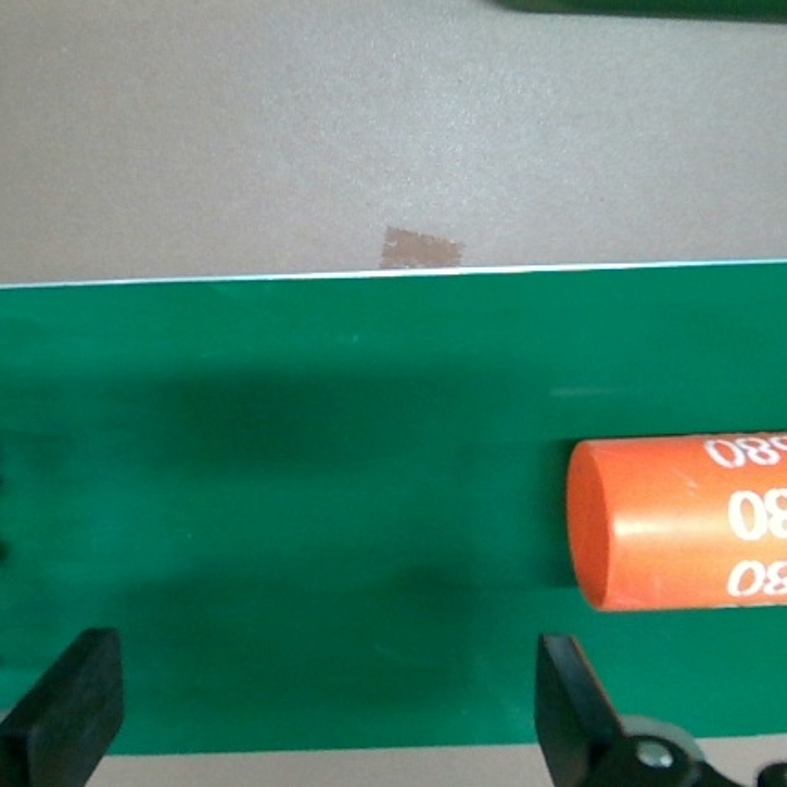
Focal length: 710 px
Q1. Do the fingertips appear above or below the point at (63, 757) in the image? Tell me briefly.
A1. The fingertips appear above the point at (63, 757) in the image.

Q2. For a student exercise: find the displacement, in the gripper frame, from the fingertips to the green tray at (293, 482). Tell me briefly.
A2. 1.5 centimetres to the left, 2.9 centimetres up and 4.7 centimetres forward to get there.

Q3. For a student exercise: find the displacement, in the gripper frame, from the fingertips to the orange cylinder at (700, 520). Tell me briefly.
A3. 9.2 centimetres to the right, 2.6 centimetres up and 1.8 centimetres forward to get there.

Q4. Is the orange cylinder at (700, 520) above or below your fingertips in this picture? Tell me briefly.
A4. In the picture, the orange cylinder at (700, 520) is above the fingertips.

